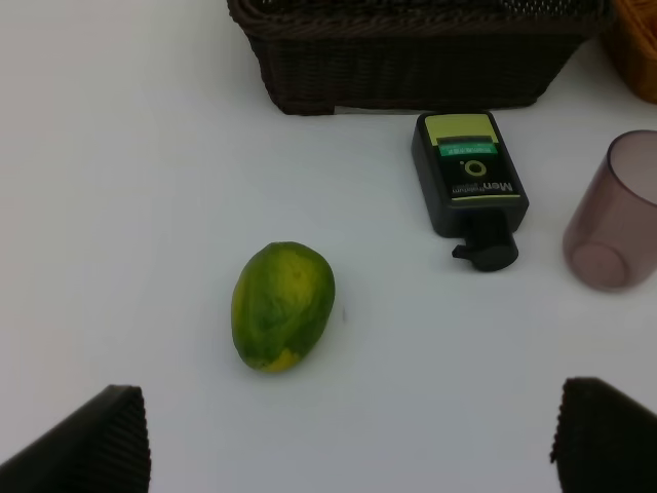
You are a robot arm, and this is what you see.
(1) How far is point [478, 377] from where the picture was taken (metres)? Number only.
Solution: 0.399
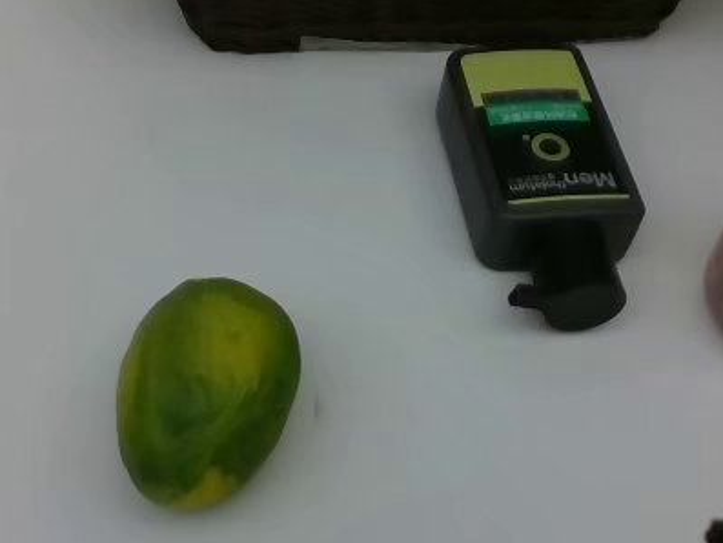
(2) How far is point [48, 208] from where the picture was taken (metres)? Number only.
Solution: 0.461
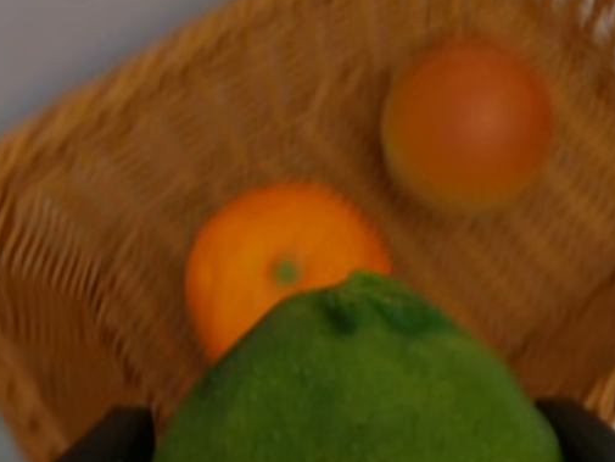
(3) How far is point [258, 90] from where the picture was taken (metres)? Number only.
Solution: 0.319
